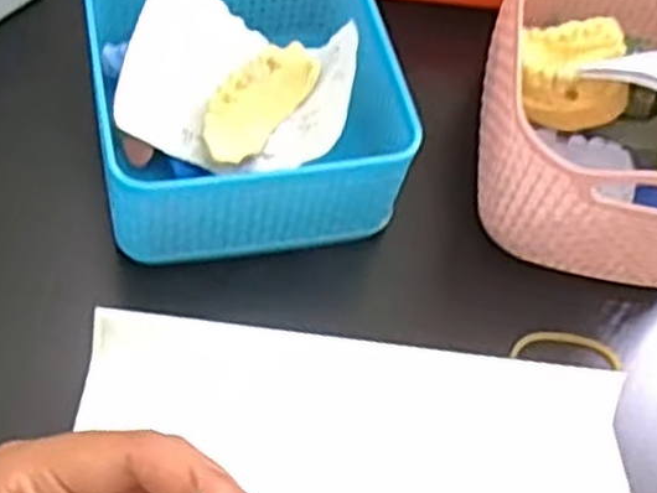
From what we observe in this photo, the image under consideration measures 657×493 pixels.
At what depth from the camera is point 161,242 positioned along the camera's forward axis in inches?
15.18

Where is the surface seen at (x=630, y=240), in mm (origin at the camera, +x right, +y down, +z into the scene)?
(120, -3, 393)

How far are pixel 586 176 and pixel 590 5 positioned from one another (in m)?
0.16

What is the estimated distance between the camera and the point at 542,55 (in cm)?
44.2

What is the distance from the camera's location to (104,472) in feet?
0.79

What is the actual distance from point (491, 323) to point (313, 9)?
0.589 feet

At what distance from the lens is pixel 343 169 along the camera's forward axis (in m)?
0.38

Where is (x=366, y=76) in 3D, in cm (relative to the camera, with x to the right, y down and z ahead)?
(1.5, -7.4, 39.5)

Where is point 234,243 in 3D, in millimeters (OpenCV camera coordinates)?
(-42, -2, 398)

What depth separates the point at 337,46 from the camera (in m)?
0.41

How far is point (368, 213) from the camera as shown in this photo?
0.41 m

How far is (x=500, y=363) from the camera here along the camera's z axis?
404mm

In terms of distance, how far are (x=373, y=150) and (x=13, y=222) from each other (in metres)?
0.27

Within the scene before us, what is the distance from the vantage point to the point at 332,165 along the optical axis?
0.38 metres

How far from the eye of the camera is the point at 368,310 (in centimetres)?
47.0

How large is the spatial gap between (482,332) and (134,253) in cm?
18.0

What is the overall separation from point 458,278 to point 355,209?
90 millimetres
